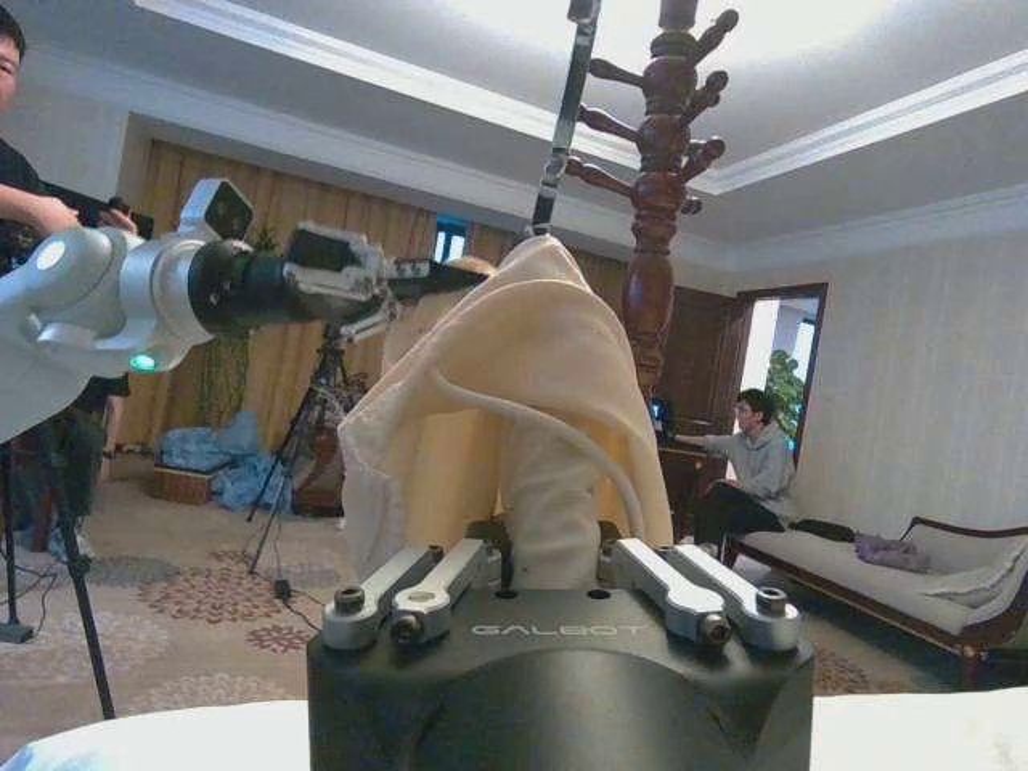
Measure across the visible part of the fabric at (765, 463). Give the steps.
Actual size ≈ 39.6 cm
Opposite edges: (739, 486), (788, 443)
Apparent size = √((788 − 739)² + (486 − 443)²) = 65 px
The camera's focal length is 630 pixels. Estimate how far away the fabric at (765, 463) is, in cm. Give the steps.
Depth = focal length × actual size ÷ apparent size = 630 × 39.6 ÷ 65 = 383.8 cm
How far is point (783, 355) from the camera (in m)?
4.885
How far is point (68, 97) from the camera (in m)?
3.779
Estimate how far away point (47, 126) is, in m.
3.765
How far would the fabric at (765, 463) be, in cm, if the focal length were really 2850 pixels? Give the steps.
Depth = focal length × actual size ÷ apparent size = 2850 × 39.6 ÷ 65 = 1736.3 cm
